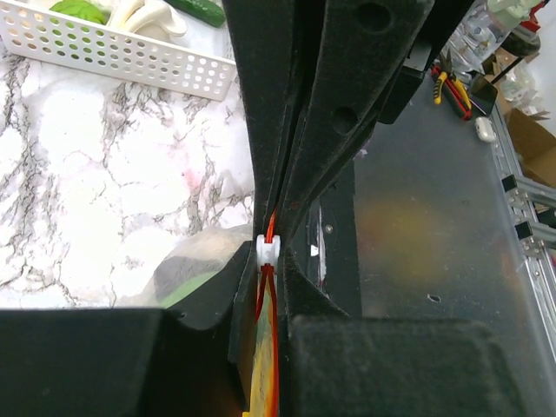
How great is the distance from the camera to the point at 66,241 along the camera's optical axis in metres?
0.350

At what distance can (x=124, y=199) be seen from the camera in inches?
15.45

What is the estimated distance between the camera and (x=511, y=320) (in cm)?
55.9

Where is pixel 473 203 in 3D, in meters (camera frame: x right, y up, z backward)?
(0.373, 0.017, -0.650)

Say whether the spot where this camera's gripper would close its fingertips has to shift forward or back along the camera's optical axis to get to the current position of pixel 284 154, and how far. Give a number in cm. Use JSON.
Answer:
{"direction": "back", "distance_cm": 2.9}

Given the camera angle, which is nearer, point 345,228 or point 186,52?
point 186,52

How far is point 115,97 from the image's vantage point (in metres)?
0.442

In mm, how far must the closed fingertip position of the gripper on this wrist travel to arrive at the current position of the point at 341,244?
352

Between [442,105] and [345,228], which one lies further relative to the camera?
[442,105]

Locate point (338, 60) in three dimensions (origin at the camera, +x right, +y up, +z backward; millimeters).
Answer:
(15, 39, -86)

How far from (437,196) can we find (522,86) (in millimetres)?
2430

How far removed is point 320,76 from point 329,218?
1.354ft

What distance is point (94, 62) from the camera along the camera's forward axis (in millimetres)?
426

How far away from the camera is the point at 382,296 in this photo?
0.478 meters

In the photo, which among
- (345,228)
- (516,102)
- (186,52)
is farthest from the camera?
(516,102)

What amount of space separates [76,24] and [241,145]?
23.5 cm

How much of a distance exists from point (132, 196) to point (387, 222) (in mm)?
374

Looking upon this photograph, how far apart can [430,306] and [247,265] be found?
47.2 centimetres

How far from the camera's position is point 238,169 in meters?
0.472

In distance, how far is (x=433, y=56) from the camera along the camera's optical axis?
11.6cm

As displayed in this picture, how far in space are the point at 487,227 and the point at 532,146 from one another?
206.3 centimetres

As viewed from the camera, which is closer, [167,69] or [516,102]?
[167,69]

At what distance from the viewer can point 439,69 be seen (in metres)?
0.780

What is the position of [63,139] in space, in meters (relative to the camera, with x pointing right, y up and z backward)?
(-0.252, 0.085, -0.393)

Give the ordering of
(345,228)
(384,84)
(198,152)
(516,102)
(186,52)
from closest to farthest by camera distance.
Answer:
1. (384,84)
2. (186,52)
3. (198,152)
4. (345,228)
5. (516,102)

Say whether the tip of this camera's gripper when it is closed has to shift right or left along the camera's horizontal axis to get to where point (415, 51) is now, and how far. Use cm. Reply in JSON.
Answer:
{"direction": "right", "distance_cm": 5.2}

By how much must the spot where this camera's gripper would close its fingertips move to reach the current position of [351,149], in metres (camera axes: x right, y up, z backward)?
(0.040, 0.048, -0.010)
